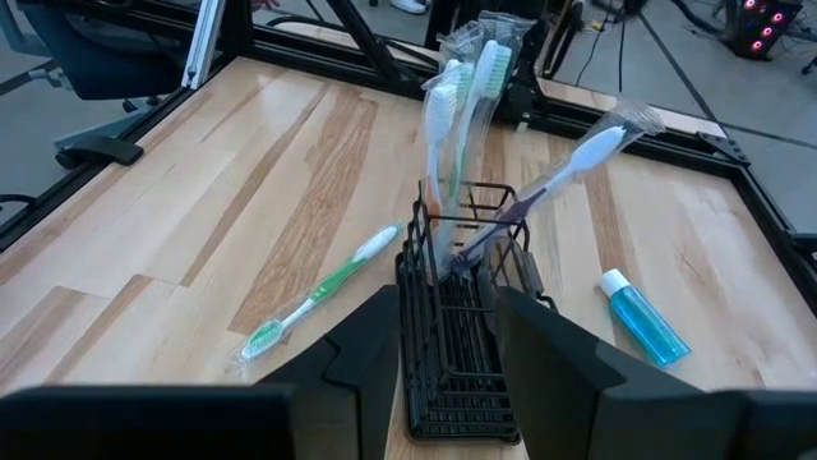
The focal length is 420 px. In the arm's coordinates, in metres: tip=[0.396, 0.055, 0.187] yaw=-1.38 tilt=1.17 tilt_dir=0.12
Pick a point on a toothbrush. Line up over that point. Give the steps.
Toothbrush: pixel (268, 334)
Where the gripper would land: below the picture
Error right in the picture ≈ -0.083 m
Error up in the picture ≈ 0.103 m
Picture right, in the arm's axes = (cos(yaw), sin(yaw)) = (cos(-1.38), sin(-1.38)) = (0.190, -0.982)
Picture up, in the arm's axes = (-sin(yaw), cos(yaw)) = (0.982, 0.190)
Move = error right × picture right + error up × picture up = -0.083 × (0.190, -0.982) + 0.103 × (0.982, 0.190) = (0.085, 0.101) m
Goal = tip + move = (0.396, 0.055) + (0.085, 0.101) = (0.481, 0.156) m
Length of the move = √(0.085² + 0.101²) = 0.132 m
Lined up before the move (within 0.02 m)? 0.132 ≥ 0.02, so no
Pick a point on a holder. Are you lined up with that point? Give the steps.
Holder: pixel (457, 403)
Where the gripper would land: below the picture
Error right in the picture ≈ 0.055 m
Error up in the picture ≈ 0.058 m
Picture right, in the arm's axes = (cos(yaw), sin(yaw)) = (cos(-1.38), sin(-1.38)) = (0.190, -0.982)
Picture up, in the arm's axes = (-sin(yaw), cos(yaw)) = (0.982, 0.190)
Move = error right × picture right + error up × picture up = 0.055 × (0.190, -0.982) + 0.058 × (0.982, 0.190) = (0.067, -0.043) m
Goal = tip + move = (0.396, 0.055) + (0.067, -0.043) = (0.463, 0.012) m
Length of the move = √(0.067² + (-0.043)²) = 0.080 m
Lined up (within 0.02 m)? 0.080 ≥ 0.02, so no
